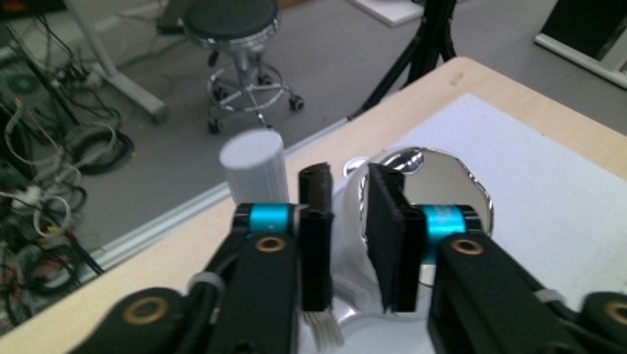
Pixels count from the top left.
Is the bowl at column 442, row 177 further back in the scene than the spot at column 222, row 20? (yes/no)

no

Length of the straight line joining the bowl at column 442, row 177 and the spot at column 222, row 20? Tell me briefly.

approx 981 mm

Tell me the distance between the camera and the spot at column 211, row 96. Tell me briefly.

It's about 1372 mm away.

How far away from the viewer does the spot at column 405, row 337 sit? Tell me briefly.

307 mm or so.

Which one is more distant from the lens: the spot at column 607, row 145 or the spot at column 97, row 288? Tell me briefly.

The more distant is the spot at column 607, row 145.

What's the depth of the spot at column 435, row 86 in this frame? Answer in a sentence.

The camera is 565 mm from the spot at column 435, row 86.

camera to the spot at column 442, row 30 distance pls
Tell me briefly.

About 1232 mm.

